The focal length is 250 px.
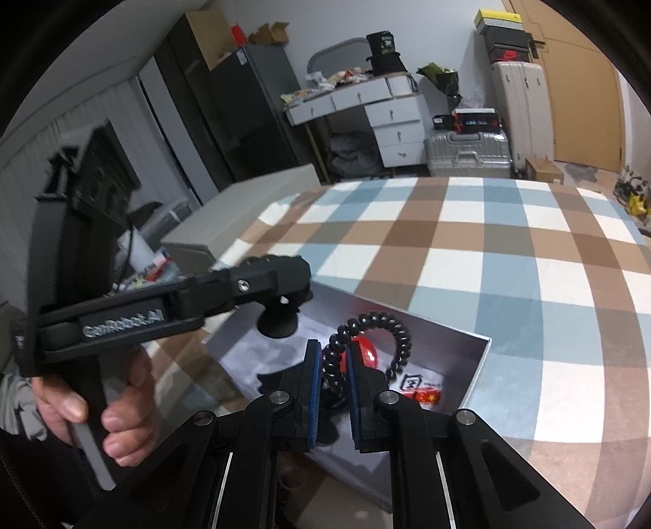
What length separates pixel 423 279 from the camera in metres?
0.24

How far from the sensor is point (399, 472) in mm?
49

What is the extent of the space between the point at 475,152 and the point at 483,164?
7.2 centimetres

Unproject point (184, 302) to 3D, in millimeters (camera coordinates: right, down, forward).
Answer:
(-48, 7, 71)

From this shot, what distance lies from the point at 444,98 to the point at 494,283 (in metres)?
1.82

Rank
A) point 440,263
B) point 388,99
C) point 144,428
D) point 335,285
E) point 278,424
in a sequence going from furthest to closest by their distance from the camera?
1. point 388,99
2. point 335,285
3. point 440,263
4. point 144,428
5. point 278,424

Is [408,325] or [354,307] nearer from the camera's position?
[408,325]

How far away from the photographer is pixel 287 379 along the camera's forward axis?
0.298 feet

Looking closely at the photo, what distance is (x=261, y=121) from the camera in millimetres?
1649

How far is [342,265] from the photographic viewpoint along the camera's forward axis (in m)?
0.31

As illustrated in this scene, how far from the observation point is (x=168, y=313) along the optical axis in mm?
71

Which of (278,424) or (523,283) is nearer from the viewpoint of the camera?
(278,424)

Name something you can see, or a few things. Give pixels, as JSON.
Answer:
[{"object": "black spiral hair tie", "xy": [389, 324]}]

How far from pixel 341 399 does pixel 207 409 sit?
0.16 metres

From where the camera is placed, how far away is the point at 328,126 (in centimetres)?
190.3

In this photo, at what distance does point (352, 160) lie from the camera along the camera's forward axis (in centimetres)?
175.1

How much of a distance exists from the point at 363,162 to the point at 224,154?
1463 mm

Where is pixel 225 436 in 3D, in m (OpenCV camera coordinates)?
(-0.034, 0.048, 0.062)
